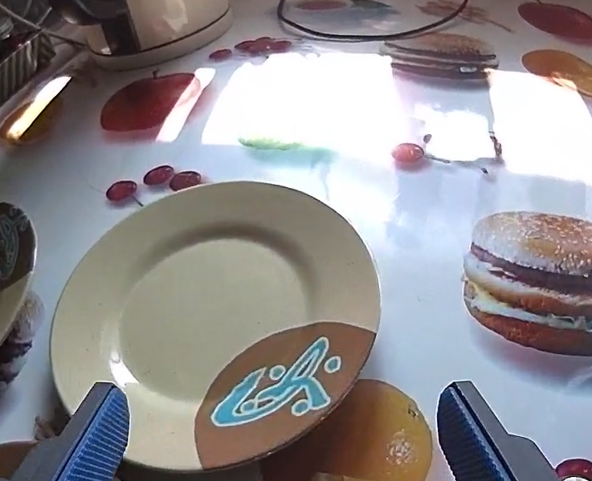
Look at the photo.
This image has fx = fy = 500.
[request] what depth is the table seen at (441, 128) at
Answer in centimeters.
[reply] 29.3 centimeters
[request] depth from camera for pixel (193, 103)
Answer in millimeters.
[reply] 351 millimeters
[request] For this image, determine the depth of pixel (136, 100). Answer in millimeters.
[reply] 369 millimeters
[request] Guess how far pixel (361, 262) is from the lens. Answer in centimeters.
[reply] 20.9 centimeters
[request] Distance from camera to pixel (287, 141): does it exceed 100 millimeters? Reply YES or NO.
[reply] YES
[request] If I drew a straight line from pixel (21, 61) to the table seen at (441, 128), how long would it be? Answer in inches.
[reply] 16.8 inches
